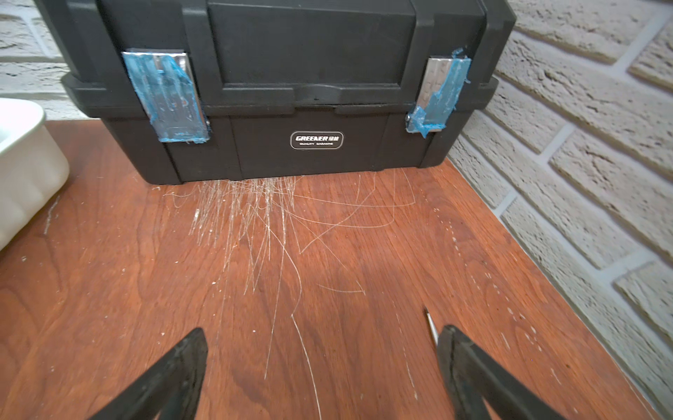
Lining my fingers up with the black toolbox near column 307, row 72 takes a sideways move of 1.7 cm left.
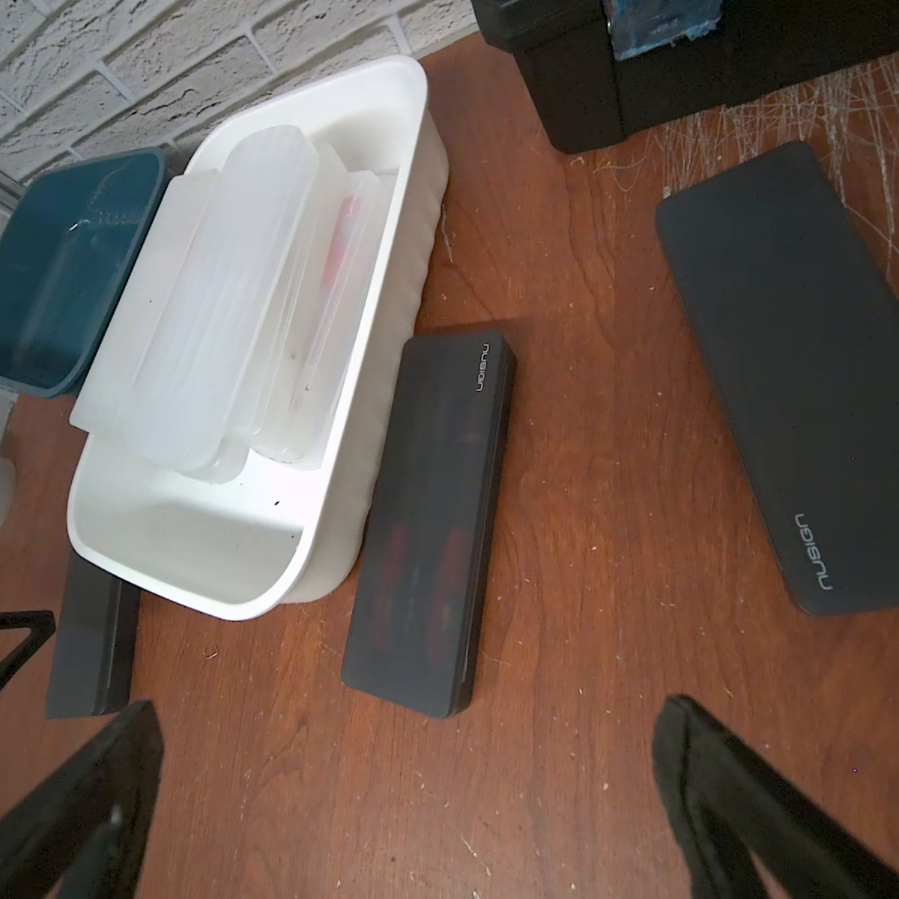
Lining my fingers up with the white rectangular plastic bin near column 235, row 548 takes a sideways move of 13.1 cm left.
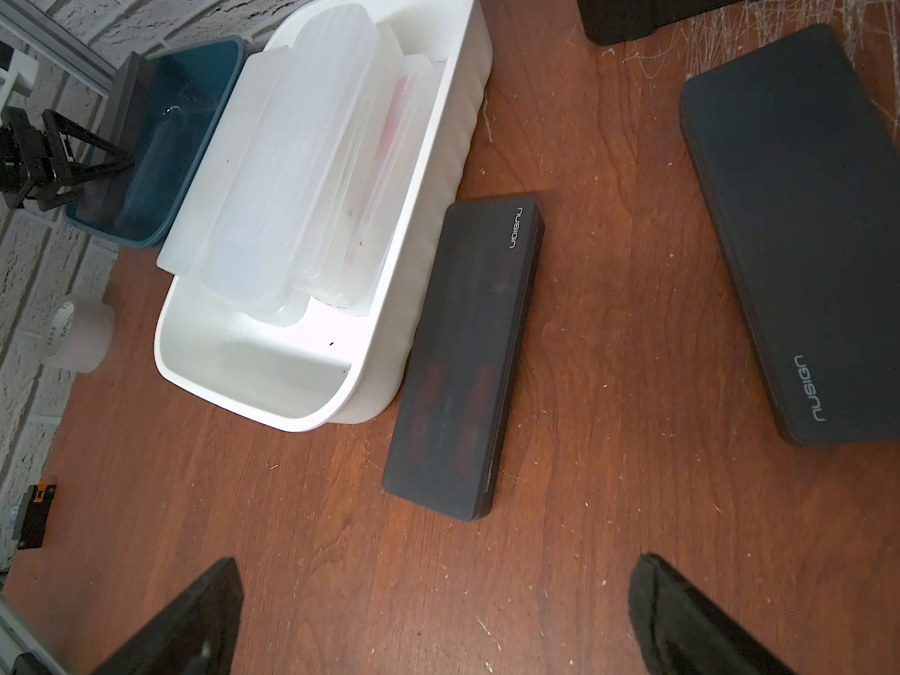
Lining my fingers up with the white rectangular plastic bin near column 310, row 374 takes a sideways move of 11.2 cm left.
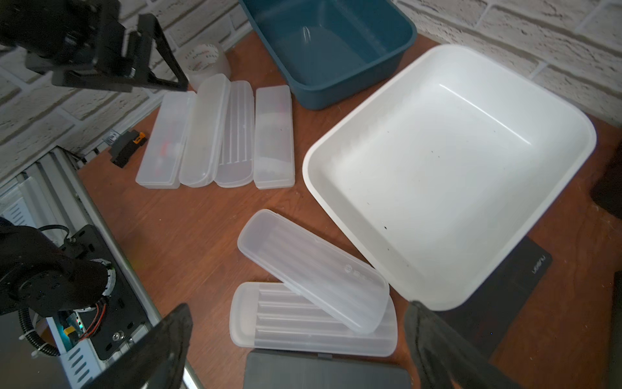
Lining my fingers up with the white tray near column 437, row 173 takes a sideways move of 21.7 cm right.
